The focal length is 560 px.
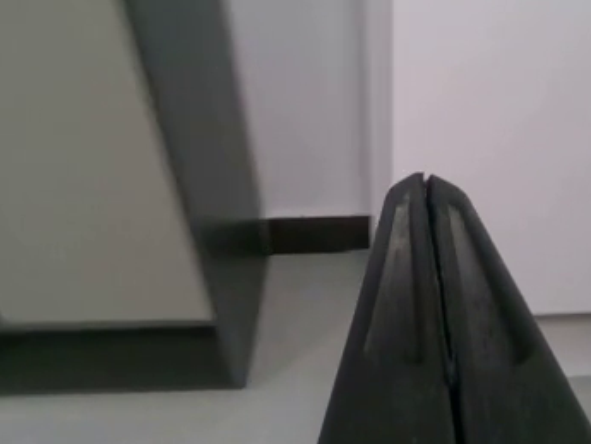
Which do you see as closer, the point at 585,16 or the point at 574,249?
the point at 585,16

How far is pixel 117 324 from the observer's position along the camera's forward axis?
64.1 centimetres

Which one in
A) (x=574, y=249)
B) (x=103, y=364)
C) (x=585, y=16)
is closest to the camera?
(x=585, y=16)

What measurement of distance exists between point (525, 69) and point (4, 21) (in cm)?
38.2

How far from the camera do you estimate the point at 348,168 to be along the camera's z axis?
0.784 m

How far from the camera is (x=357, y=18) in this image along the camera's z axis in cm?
64.6

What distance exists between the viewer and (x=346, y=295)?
0.799m

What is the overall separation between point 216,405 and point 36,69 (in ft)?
1.395

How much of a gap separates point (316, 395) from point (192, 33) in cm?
42.8

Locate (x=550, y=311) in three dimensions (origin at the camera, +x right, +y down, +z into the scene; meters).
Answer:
(0.277, 0.098, 0.576)

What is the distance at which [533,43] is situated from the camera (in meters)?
0.396

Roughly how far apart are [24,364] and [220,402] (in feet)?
0.828

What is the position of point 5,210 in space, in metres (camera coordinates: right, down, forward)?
(-0.256, -0.011, 0.546)

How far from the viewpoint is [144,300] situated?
61.4 centimetres

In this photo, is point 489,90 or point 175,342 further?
point 175,342

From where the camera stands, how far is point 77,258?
0.581 m

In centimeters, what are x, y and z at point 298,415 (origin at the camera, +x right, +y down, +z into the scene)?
(0.6, 22.8, 66.7)

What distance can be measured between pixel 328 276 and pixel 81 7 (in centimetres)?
51.3

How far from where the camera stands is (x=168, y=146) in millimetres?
498

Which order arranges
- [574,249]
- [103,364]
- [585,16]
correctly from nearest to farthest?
1. [585,16]
2. [574,249]
3. [103,364]

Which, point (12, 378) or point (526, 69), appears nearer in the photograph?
point (526, 69)

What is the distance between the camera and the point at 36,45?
441 millimetres

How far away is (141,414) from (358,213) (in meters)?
0.388
